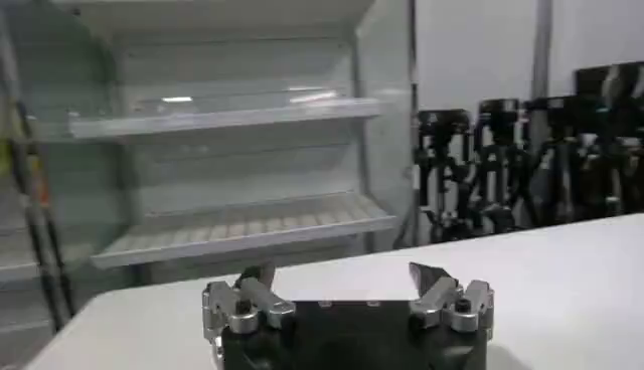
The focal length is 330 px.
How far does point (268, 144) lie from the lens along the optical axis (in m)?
1.323

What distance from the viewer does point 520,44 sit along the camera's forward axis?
169.2cm

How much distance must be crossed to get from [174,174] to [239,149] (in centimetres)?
26.7

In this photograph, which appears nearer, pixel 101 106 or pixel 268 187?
pixel 101 106

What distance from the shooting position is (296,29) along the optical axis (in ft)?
4.141

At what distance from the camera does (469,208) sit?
3.735 feet

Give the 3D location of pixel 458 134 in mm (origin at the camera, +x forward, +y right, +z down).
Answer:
(1136, 464, -189)

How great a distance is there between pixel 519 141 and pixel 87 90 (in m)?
1.704

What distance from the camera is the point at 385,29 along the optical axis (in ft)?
3.302

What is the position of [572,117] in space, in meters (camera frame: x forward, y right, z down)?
(1.283, 0.971, -0.282)

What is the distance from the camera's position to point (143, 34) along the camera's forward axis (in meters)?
1.183

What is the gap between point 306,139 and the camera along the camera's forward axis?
1.347 meters

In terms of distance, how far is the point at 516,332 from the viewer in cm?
40.3

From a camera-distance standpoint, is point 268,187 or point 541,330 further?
point 268,187

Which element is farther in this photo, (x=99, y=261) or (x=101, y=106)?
(x=101, y=106)

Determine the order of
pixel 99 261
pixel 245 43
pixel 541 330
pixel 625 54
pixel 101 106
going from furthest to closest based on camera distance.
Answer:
pixel 625 54 > pixel 245 43 > pixel 101 106 > pixel 99 261 > pixel 541 330

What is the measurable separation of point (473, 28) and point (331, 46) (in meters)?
0.793

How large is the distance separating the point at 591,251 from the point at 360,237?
2.949 ft

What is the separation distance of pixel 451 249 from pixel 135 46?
124.7 cm

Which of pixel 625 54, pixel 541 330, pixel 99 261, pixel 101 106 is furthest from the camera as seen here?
pixel 625 54

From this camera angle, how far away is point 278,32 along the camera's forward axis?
49.66 inches

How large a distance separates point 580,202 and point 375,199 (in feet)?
2.606

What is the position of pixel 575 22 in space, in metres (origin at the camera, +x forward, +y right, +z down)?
(1.715, 1.311, -0.868)
